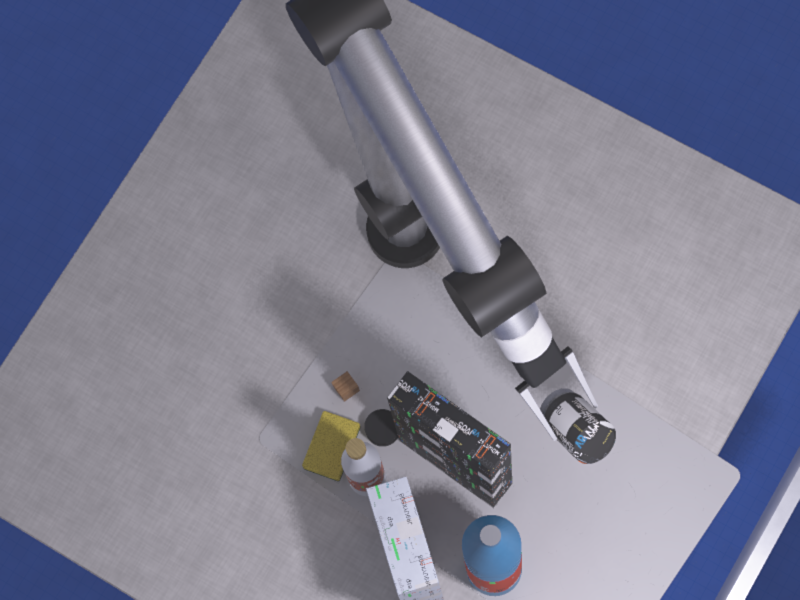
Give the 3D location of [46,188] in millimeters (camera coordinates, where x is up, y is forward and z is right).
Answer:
(230, 4101, -729)

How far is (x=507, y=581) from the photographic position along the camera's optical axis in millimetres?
3024

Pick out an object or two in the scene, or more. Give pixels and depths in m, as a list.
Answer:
- bottle (492, 555): 2.883 m
- box (404, 541): 2.954 m

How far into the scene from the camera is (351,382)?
321.8 cm

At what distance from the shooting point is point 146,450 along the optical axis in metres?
3.242

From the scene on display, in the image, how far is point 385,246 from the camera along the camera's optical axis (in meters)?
3.276

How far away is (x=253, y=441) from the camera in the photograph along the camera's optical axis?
323.5 cm

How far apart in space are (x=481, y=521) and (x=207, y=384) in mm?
588

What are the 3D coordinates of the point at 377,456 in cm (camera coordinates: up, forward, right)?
(-24.1, 306.4, -3.5)

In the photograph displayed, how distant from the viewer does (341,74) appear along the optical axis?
265.8 centimetres

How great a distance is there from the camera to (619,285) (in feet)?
10.732

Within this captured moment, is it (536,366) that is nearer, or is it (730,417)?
(536,366)

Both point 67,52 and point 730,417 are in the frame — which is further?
point 67,52

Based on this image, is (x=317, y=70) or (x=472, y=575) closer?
(x=472, y=575)

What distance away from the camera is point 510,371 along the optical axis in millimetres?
3239

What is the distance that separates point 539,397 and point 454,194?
0.654 m

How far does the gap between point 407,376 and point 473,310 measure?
30.0 cm

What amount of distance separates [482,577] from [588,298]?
0.548m
